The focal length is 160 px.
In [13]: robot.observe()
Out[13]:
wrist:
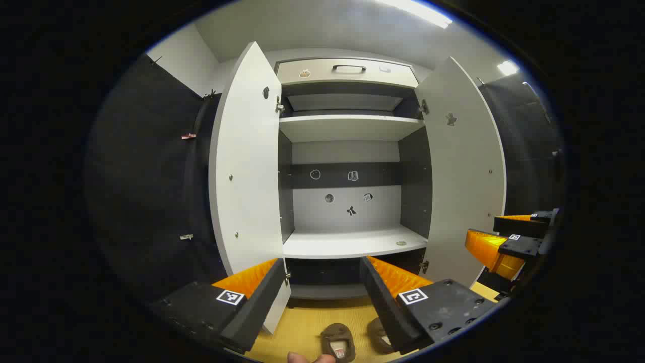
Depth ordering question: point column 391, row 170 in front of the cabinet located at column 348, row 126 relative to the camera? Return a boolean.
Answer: False
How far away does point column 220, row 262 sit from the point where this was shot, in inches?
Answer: 31.6
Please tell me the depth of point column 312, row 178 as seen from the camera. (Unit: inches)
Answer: 27.9
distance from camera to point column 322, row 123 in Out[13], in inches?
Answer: 19.4
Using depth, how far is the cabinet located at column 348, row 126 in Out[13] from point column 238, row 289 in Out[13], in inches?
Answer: 22.3
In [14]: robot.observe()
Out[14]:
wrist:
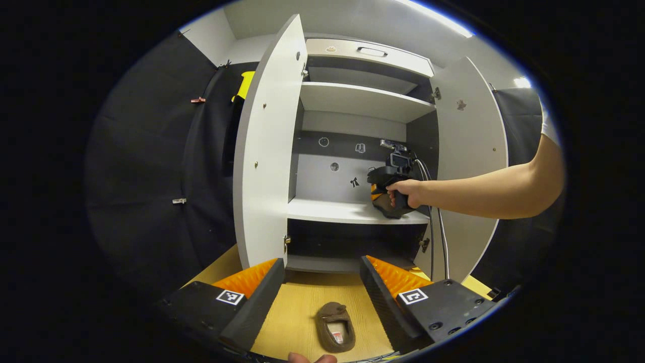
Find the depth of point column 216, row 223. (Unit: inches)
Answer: 33.8
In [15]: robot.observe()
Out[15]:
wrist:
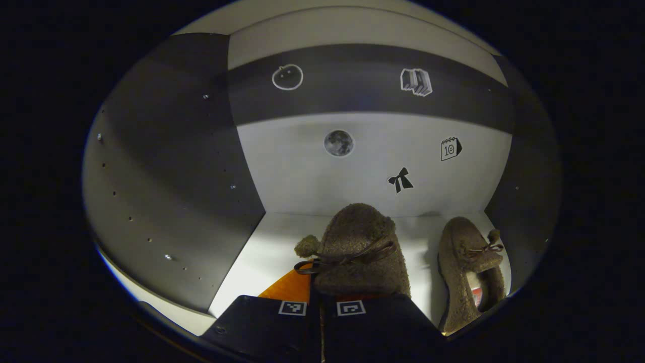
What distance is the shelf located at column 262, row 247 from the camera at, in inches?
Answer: 9.5
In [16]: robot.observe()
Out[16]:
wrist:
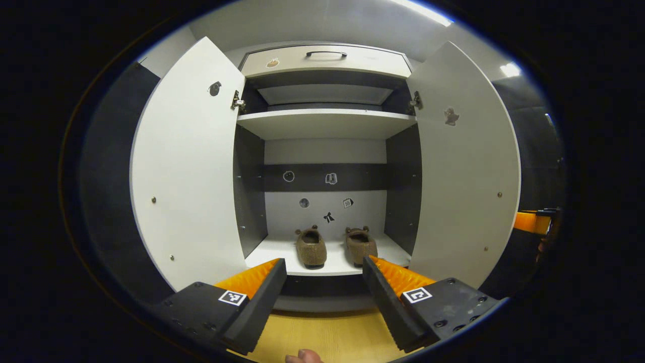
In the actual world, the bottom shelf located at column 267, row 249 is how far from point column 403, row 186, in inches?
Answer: 20.1
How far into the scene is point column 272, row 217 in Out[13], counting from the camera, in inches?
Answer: 15.3
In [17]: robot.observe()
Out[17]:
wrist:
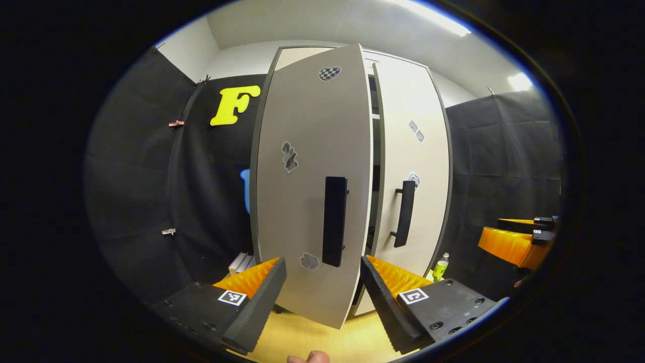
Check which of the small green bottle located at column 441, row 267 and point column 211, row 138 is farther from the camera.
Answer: point column 211, row 138
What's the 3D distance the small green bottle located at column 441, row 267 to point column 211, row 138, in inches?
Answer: 57.2
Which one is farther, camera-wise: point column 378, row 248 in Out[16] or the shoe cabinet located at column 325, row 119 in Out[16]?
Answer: point column 378, row 248 in Out[16]
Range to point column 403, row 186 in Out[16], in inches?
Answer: 18.7
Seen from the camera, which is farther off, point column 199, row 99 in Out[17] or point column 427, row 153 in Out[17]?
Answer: point column 199, row 99 in Out[17]
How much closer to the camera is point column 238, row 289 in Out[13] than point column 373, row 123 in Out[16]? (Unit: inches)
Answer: 13.8
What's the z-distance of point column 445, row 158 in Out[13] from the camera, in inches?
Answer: 13.8
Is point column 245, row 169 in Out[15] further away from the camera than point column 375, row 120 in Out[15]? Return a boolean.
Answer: True
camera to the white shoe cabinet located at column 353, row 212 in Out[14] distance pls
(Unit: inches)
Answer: 20.5
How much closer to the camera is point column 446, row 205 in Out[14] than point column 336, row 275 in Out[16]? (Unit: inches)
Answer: 4.3
